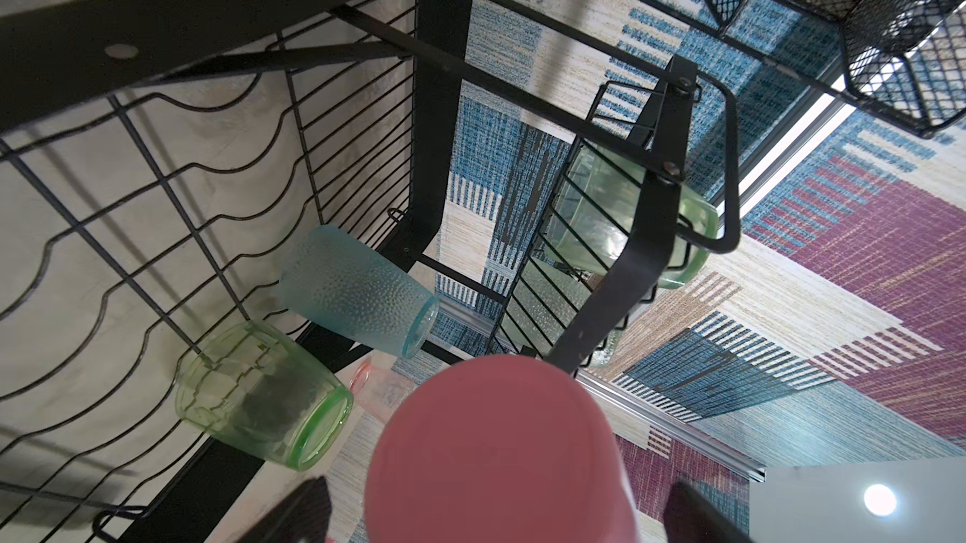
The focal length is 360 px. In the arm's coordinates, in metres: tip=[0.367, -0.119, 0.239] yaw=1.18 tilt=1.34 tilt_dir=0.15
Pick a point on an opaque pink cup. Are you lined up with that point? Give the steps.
Opaque pink cup: pixel (504, 534)
Going straight down, the gripper lands at: (493, 502)
Error right in the image ~ 0.002 m
Error up in the image ~ 0.017 m (measured in the arm's xy plane; from this camera angle, the point appears below the landing spot)
Image right, in the arm's axes = (cos(yaw), sin(yaw)) = (cos(1.18), sin(1.18)) = (0.381, 0.925)
Image up, in the arm's axes = (-sin(yaw), cos(yaw)) = (-0.925, 0.381)
Move = error right * image right + error up * image up = 0.002 * (0.381, 0.925) + 0.017 * (-0.925, 0.381) = (-0.015, 0.008) m
Goal = tip + move = (0.367, -0.119) + (-0.015, 0.008) = (0.352, -0.111) m
Distance to move = sqrt((-0.015)**2 + 0.008**2) = 0.017 m
Lined up (within 0.02 m)? 0.017 < 0.02, so yes
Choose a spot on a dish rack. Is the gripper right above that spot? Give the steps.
Dish rack: pixel (181, 152)
Going straight down, the gripper lands at: (493, 502)
Error right in the image ~ 0.051 m (measured in the arm's xy plane; from this camera angle, the point appears left of the landing spot)
Error up in the image ~ -0.077 m (measured in the arm's xy plane; from this camera angle, the point appears above the landing spot)
Image right, in the arm's axes = (cos(yaw), sin(yaw)) = (cos(1.18), sin(1.18)) = (0.381, 0.925)
Image up, in the arm's axes = (-sin(yaw), cos(yaw)) = (-0.925, 0.381)
Move = error right * image right + error up * image up = 0.051 * (0.381, 0.925) + (-0.077) * (-0.925, 0.381) = (0.091, 0.018) m
Goal = tip + move = (0.367, -0.119) + (0.091, 0.018) = (0.458, -0.101) m
Distance to move = sqrt(0.091**2 + 0.018**2) = 0.093 m
Lined up (within 0.02 m)? 0.093 >= 0.02, so no
